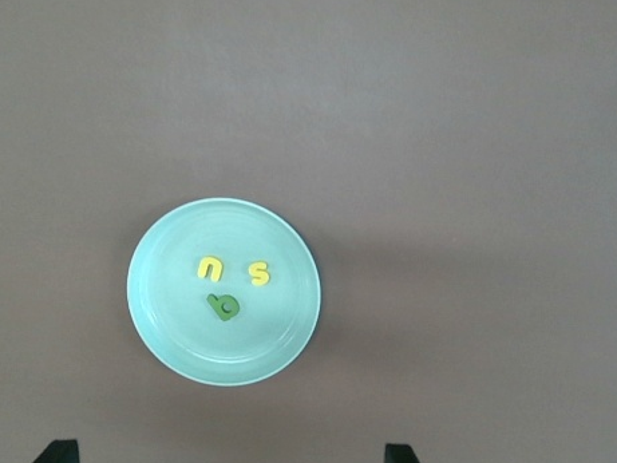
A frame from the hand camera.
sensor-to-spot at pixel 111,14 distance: 50.5cm
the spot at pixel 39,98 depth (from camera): 51.5cm
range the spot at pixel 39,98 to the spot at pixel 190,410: 36.8cm
